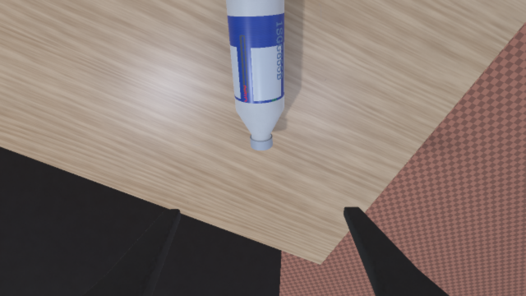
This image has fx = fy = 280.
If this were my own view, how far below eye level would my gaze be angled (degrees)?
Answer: 59°
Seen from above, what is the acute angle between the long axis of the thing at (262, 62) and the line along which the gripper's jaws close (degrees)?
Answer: 88°
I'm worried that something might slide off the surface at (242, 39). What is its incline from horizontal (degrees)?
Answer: 24°
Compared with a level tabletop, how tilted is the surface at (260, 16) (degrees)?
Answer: 16°
